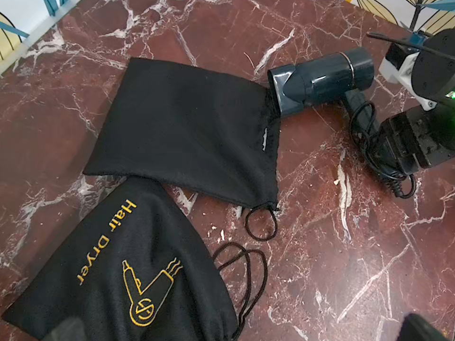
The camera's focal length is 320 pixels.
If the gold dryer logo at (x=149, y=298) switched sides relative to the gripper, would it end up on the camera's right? yes
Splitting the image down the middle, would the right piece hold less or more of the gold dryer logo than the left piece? less
